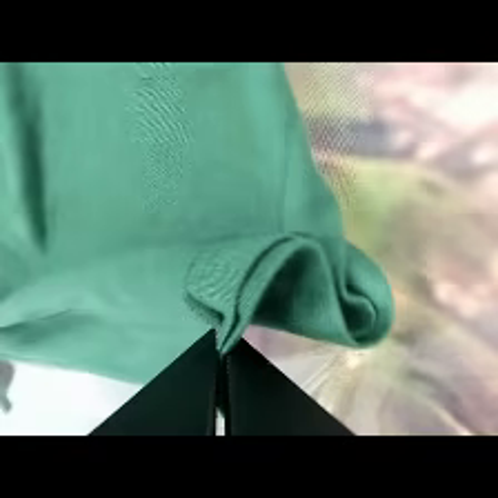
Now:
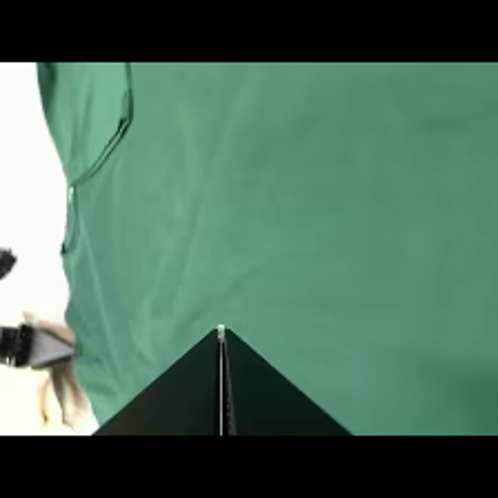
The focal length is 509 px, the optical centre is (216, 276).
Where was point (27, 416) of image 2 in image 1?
out of view
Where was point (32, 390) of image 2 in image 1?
out of view
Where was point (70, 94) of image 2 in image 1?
out of view
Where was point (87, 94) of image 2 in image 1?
out of view
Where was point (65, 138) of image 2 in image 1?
out of view
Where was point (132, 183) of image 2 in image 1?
out of view
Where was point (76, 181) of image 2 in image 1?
out of view
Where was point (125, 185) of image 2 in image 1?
out of view
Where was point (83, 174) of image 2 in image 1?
out of view
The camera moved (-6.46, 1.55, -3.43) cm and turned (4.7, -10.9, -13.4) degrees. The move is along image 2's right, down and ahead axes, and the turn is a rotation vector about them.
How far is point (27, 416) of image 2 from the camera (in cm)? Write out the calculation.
Match in image 1: out of view, so can't triangulate
Estimated depth ≈ 88.6 cm
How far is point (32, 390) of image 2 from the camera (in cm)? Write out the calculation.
Match in image 1: out of view, so can't triangulate
Estimated depth ≈ 86.4 cm
